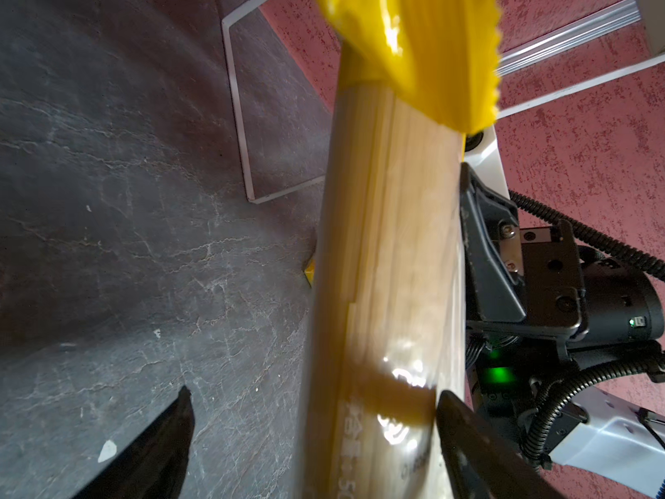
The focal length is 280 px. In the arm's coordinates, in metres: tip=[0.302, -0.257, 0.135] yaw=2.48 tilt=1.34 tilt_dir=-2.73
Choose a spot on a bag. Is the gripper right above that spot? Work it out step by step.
Bag: pixel (385, 302)
Going straight down, the gripper lands at: (314, 406)
Gap right in the picture ≈ -0.022 m, ignoring height (the point only appears right of the landing spot because of the viewpoint)
Gap up in the picture ≈ 0.021 m
Picture right, in the arm's axes = (cos(yaw), sin(yaw)) = (cos(2.48), sin(2.48)) = (-0.789, 0.614)
Picture up, in the arm's axes = (-sin(yaw), cos(yaw)) = (-0.614, -0.789)
Move = gap right × picture right + gap up × picture up = -0.022 × (-0.789, 0.614) + 0.021 × (-0.614, -0.789) = (0.004, -0.030) m
Goal = tip + move = (0.302, -0.257) + (0.004, -0.030) = (0.306, -0.287) m
Length of the move = √(0.004² + (-0.030)²) = 0.030 m
Lined up (within 0.02 m)? 0.030 ≥ 0.02, so no
